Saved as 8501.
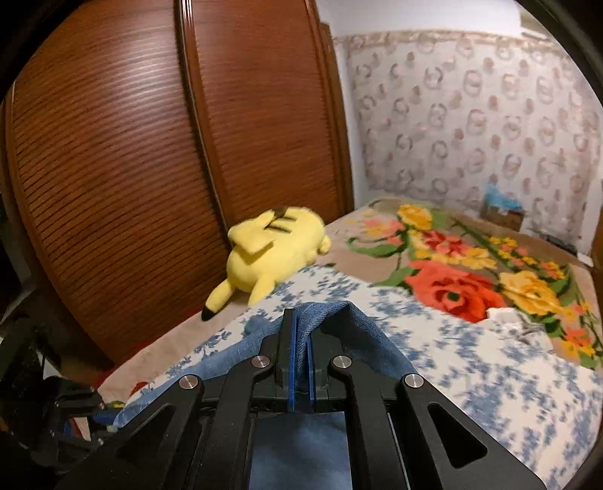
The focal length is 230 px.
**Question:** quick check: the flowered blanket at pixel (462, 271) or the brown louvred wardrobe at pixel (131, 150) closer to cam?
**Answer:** brown louvred wardrobe

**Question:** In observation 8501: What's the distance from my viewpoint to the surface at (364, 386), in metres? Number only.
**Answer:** 0.07

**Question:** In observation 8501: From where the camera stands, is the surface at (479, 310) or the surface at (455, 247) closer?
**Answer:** surface at (479, 310)

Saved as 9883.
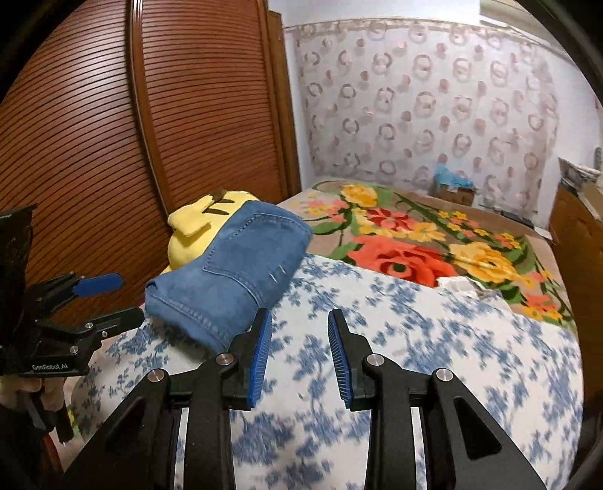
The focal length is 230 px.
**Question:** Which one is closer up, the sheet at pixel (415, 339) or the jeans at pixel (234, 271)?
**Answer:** sheet

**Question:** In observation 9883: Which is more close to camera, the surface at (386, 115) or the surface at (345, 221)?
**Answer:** surface at (345, 221)

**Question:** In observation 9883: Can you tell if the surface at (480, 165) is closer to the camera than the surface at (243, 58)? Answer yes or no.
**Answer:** No

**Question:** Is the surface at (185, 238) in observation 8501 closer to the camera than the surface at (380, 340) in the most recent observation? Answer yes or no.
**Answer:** No

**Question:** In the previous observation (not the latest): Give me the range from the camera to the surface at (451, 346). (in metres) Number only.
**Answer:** 0.25

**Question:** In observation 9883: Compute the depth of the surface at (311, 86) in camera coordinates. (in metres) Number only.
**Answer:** 1.65

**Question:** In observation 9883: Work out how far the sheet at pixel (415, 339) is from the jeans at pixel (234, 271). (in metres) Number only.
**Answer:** 0.23

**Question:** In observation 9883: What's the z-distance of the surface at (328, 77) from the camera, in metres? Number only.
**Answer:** 1.53

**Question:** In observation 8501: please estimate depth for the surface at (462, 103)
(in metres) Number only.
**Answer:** 1.11

